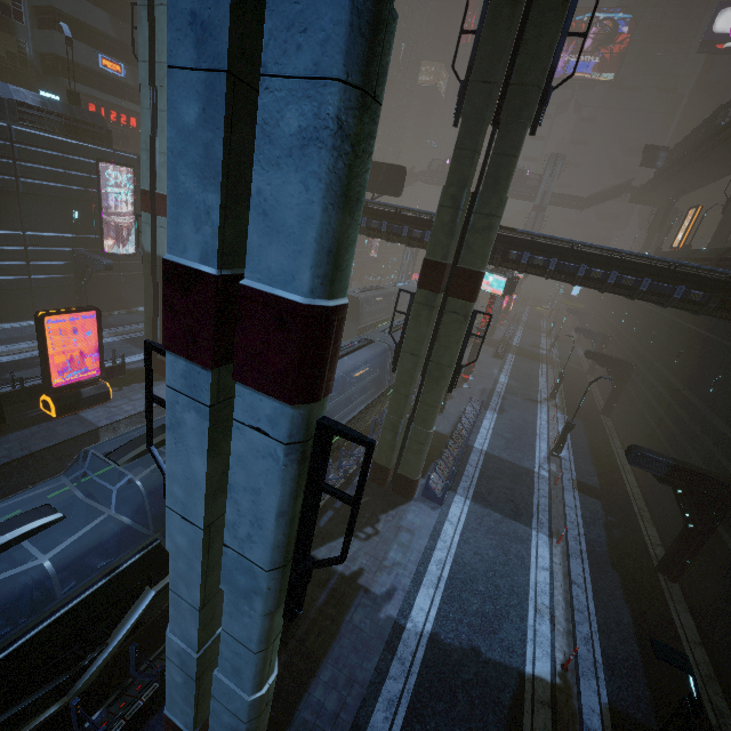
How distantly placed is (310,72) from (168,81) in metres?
1.61

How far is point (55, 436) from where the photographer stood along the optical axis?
15.6m

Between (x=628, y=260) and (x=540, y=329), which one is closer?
(x=628, y=260)

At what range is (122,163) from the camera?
26.0m

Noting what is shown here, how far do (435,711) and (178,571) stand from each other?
8.09 metres

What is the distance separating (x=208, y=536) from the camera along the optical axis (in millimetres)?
5348

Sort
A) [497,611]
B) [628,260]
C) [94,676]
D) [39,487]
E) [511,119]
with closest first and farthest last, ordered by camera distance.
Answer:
[94,676]
[511,119]
[497,611]
[39,487]
[628,260]

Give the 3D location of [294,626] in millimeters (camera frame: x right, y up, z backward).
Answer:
(-1952, -7135, -9992)

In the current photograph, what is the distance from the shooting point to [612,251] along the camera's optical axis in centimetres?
1942

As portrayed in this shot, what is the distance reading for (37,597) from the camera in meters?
7.52

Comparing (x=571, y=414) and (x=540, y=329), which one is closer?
(x=571, y=414)

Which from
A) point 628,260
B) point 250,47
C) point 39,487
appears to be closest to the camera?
point 250,47

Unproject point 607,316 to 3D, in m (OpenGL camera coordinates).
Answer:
(30.44, 6.12, -46.06)

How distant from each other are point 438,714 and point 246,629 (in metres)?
7.20

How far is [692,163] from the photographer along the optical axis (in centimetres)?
3831

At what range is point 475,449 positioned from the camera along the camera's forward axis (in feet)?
70.8

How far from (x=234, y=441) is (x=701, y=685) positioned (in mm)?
16515

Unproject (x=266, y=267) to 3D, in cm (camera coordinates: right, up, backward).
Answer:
(-96, 95, -357)

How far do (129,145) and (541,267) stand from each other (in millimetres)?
43892

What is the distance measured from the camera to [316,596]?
451 inches

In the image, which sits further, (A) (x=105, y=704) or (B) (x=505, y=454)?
(B) (x=505, y=454)

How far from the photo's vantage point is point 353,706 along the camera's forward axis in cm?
908

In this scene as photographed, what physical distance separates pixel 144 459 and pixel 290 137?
9833 mm
